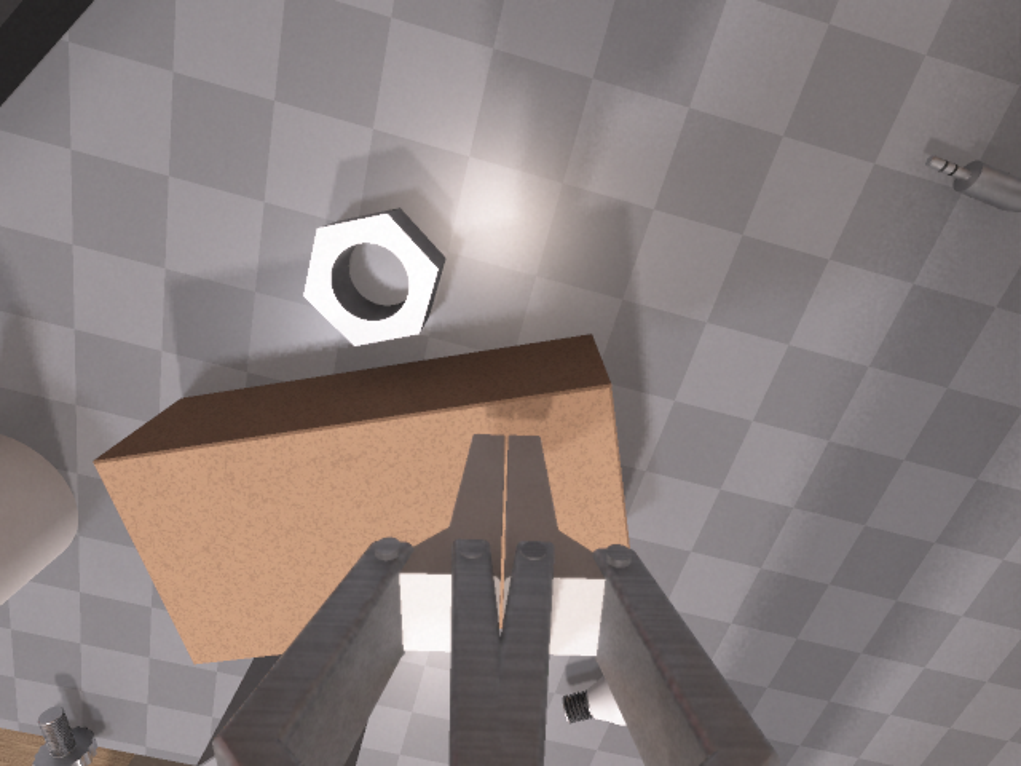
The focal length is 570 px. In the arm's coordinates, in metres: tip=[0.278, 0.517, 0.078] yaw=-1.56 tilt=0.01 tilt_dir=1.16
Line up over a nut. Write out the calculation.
Nut: pixel (342, 291)
Going straight down, the gripper lands at: (507, 436)
Error right in the image ≈ -0.057 m
Error up in the image ≈ 0.033 m
Image right, in the arm's axes = (cos(yaw), sin(yaw)) = (cos(-1.56), sin(-1.56)) = (0.011, -1.000)
Image up, in the arm's axes = (-sin(yaw), cos(yaw)) = (1.000, 0.011)
Move = error right × image right + error up × image up = -0.057 × (0.011, -1.000) + 0.033 × (1.000, 0.011) = (0.032, 0.057) m
Goal = tip + move = (0.278, 0.517) + (0.032, 0.057) = (0.310, 0.574) m
Distance to move = √(0.032² + 0.057²) = 0.065 m
Lined up to begin with (within 0.02 m)? 0.065 ≥ 0.02, so no
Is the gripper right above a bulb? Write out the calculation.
Bulb: pixel (592, 704)
Going straight down, the gripper lands at: (507, 436)
Error right in the image ≈ 0.040 m
Error up in the image ≈ -0.149 m
Image right, in the arm's axes = (cos(yaw), sin(yaw)) = (cos(-1.56), sin(-1.56)) = (0.011, -1.000)
Image up, in the arm's axes = (-sin(yaw), cos(yaw)) = (1.000, 0.011)
Move = error right × image right + error up × image up = 0.040 × (0.011, -1.000) + (-0.149) × (1.000, 0.011) = (-0.149, -0.042) m
Goal = tip + move = (0.278, 0.517) + (-0.149, -0.042) = (0.129, 0.475) m
Distance to move = √((-0.149)² + (-0.042)²) = 0.155 m
Lined up (within 0.02 m)? 0.155 ≥ 0.02, so no
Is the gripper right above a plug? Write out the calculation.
Plug: pixel (981, 182)
Going straight down, the gripper lands at: (507, 436)
Error right in the image ≈ 0.143 m
Error up in the image ≈ 0.072 m
Image right, in the arm's axes = (cos(yaw), sin(yaw)) = (cos(-1.56), sin(-1.56)) = (0.011, -1.000)
Image up, in the arm's axes = (-sin(yaw), cos(yaw)) = (1.000, 0.011)
Move = error right × image right + error up × image up = 0.143 × (0.011, -1.000) + 0.072 × (1.000, 0.011) = (0.074, -0.142) m
Goal = tip + move = (0.278, 0.517) + (0.074, -0.142) = (0.352, 0.375) m
Distance to move = √(0.074² + (-0.142)²) = 0.160 m
Lined up (within 0.02 m)? 0.160 ≥ 0.02, so no
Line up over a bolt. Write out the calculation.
Bolt: pixel (64, 741)
Going straight down, the gripper lands at: (507, 436)
Error right in the image ≈ -0.207 m
Error up in the image ≈ -0.189 m
Image right, in the arm's axes = (cos(yaw), sin(yaw)) = (cos(-1.56), sin(-1.56)) = (0.011, -1.000)
Image up, in the arm's axes = (-sin(yaw), cos(yaw)) = (1.000, 0.011)
Move = error right × image right + error up × image up = -0.207 × (0.011, -1.000) + (-0.189) × (1.000, 0.011) = (-0.191, 0.205) m
Goal = tip + move = (0.278, 0.517) + (-0.191, 0.205) = (0.087, 0.722) m
Distance to move = √((-0.191)² + 0.205²) = 0.280 m
Lined up to begin with (within 0.02 m)? 0.280 ≥ 0.02, so no
